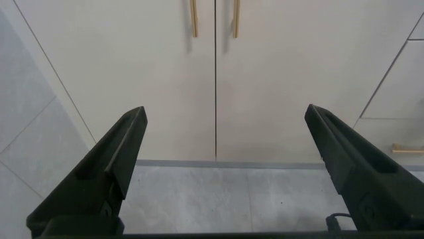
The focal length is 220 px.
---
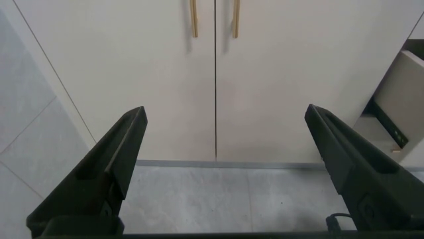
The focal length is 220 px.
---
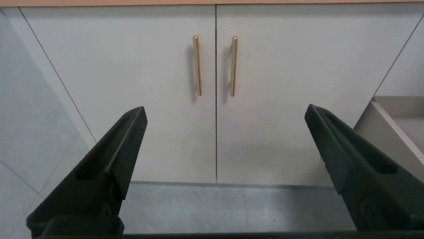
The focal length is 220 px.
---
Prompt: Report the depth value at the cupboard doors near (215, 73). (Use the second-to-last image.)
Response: 0.511 metres

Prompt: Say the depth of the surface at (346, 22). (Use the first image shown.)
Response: 0.425 metres

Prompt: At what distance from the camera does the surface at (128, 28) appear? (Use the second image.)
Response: 0.442 metres

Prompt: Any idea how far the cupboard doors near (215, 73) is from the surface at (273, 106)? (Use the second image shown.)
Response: 0.186 metres

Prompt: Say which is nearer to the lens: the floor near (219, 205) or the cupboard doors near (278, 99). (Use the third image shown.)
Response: the cupboard doors

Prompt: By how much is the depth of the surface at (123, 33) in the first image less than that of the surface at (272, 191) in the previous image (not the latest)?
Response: 0.318 metres

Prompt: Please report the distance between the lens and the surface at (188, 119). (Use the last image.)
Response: 0.612 metres

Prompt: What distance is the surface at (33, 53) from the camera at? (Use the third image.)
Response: 0.483 metres

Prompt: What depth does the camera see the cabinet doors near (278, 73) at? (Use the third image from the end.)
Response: 0.509 metres

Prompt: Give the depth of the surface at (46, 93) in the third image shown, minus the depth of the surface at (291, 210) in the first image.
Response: -0.182 metres

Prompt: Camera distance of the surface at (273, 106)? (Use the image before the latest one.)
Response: 0.577 metres

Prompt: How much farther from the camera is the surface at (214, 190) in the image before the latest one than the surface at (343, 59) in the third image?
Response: 0.299 metres

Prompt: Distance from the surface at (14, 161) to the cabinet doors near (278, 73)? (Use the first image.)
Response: 0.617 metres

